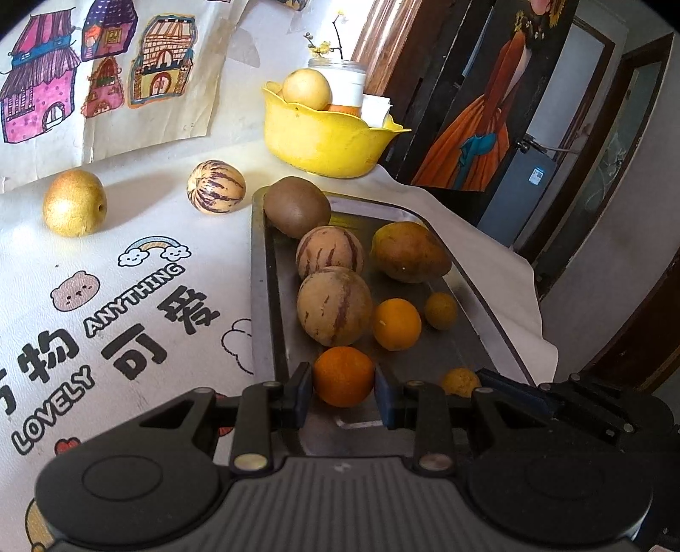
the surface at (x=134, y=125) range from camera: 23 cm
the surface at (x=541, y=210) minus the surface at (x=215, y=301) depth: 171 cm
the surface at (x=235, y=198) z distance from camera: 25 cm
